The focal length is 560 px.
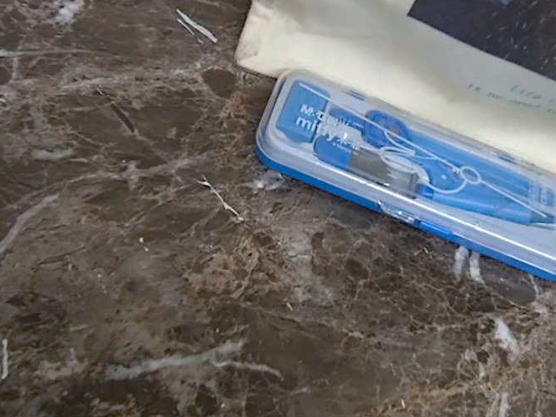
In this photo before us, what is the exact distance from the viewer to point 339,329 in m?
0.224

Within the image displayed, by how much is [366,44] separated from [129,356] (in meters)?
0.159

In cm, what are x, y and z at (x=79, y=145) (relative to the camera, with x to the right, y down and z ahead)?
(-8.0, -2.5, 24.1)

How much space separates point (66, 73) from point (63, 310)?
10.3 centimetres

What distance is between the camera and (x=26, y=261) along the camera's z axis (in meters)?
0.215

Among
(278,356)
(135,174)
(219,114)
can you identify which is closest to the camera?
(278,356)

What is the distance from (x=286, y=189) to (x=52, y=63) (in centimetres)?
11.6

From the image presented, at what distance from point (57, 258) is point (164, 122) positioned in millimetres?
71

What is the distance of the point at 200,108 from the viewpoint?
262 millimetres

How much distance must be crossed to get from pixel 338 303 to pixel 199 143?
8.9cm

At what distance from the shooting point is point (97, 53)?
0.265 metres

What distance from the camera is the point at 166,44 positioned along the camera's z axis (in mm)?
277

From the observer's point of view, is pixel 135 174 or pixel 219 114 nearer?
pixel 135 174

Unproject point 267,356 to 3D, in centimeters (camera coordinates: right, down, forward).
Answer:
(-0.3, 5.1, 21.4)

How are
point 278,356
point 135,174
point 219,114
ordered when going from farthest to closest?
point 219,114, point 135,174, point 278,356

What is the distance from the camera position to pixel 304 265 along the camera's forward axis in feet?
0.770

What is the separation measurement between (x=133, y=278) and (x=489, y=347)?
5.76 inches

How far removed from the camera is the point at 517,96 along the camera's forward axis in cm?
25.7

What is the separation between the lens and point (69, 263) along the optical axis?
0.217 m

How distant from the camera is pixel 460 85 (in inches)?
10.20

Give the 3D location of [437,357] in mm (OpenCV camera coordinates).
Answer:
(65, 56, 227)

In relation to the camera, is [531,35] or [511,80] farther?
[511,80]
